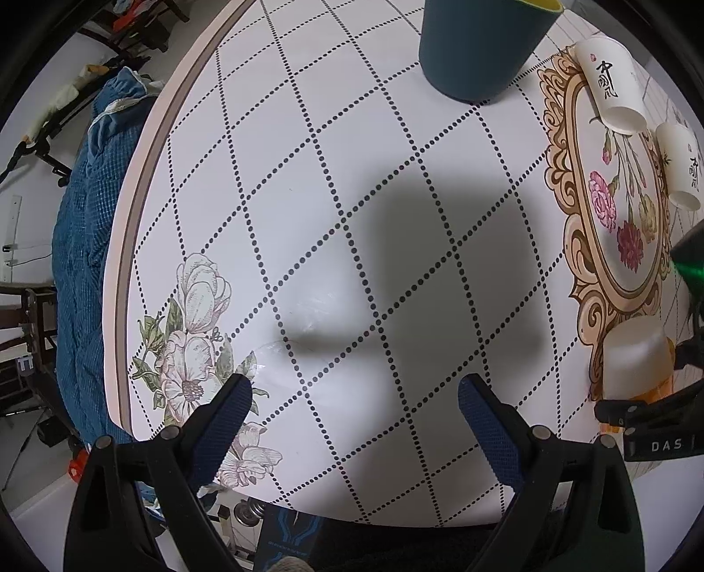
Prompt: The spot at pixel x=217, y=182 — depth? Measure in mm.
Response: Close to 158 mm.

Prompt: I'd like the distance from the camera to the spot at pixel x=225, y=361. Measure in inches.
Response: 7 in.

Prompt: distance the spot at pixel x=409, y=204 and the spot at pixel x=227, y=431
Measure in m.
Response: That's roughly 0.15 m.

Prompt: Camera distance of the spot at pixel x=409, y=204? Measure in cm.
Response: Approximately 15 cm.

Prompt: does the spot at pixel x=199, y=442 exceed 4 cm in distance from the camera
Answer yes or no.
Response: Yes

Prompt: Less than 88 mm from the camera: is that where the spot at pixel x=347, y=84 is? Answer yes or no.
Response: No

